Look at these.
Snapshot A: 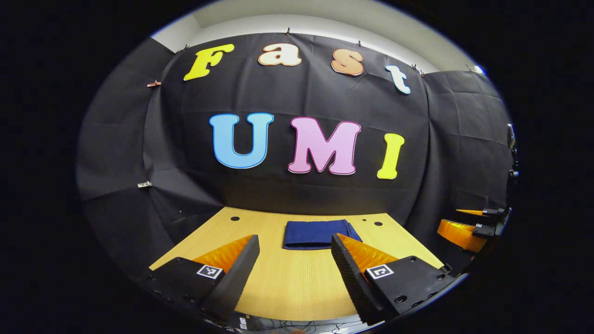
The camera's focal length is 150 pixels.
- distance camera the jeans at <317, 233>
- Approximately 66.4 cm.
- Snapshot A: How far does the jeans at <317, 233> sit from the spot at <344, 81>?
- It comes to 90.8 cm.
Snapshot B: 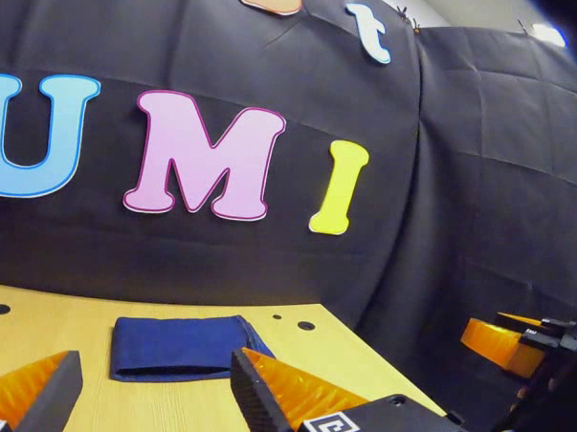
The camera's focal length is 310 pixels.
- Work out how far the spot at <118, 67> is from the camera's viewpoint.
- About 51.6 cm from the camera.
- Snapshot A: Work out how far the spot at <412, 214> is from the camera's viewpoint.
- Roughly 83.6 cm from the viewpoint.
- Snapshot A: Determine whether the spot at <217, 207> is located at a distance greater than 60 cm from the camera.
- yep
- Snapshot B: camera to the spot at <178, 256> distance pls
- Somewhere near 74.2 cm.
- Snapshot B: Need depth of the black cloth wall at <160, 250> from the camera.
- The camera is 71.2 cm from the black cloth wall at <160, 250>.
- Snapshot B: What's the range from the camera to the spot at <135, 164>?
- Depth: 60.9 cm.
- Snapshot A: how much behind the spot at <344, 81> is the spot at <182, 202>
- Close to 11.0 cm.
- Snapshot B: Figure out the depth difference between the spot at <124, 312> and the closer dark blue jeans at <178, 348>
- 9.1 cm farther.
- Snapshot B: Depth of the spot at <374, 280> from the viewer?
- It's 113.3 cm away.
